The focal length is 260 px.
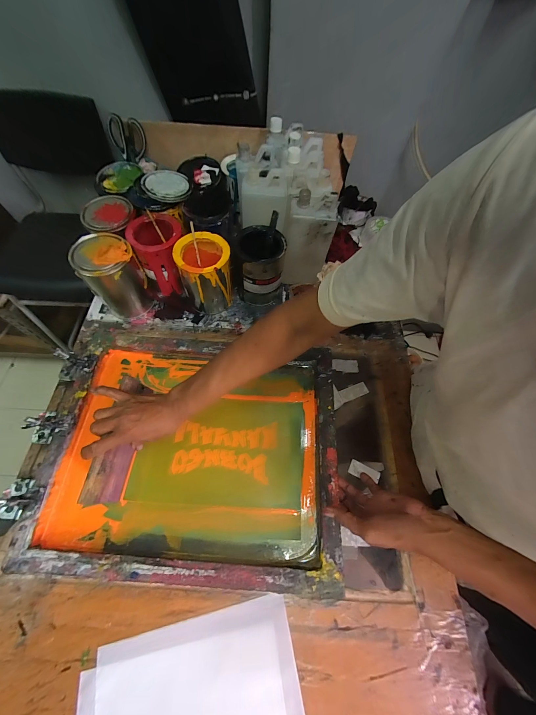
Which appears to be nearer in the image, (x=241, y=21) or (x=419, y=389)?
(x=241, y=21)

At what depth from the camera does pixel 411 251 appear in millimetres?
227

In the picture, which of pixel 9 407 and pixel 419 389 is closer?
pixel 419 389

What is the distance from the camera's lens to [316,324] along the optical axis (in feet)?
1.119

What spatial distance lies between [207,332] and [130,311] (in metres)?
0.178

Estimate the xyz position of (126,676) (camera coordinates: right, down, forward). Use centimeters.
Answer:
(-19.3, 43.3, 34.7)

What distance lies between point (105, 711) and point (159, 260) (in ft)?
2.260

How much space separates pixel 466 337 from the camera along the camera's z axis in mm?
244

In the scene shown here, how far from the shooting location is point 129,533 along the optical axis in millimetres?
415

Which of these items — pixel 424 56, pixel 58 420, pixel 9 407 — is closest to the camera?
pixel 58 420

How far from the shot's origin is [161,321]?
590mm

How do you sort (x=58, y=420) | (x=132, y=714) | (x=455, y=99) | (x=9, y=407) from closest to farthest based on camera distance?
(x=132, y=714) < (x=58, y=420) < (x=455, y=99) < (x=9, y=407)

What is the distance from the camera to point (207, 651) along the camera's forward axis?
36.5 cm

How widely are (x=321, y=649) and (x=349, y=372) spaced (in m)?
0.453

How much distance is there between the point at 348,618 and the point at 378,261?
50.9 centimetres

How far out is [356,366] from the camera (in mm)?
576

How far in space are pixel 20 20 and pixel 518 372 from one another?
3.863 ft

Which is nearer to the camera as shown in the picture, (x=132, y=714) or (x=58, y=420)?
(x=132, y=714)

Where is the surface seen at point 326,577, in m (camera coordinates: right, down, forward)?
(0.086, 0.323, 0.375)

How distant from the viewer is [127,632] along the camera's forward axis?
36.8 cm

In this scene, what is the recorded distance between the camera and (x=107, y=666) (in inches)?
13.83

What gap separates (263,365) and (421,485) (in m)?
0.370

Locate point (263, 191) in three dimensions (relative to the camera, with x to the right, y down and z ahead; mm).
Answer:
(-8, -333, 512)
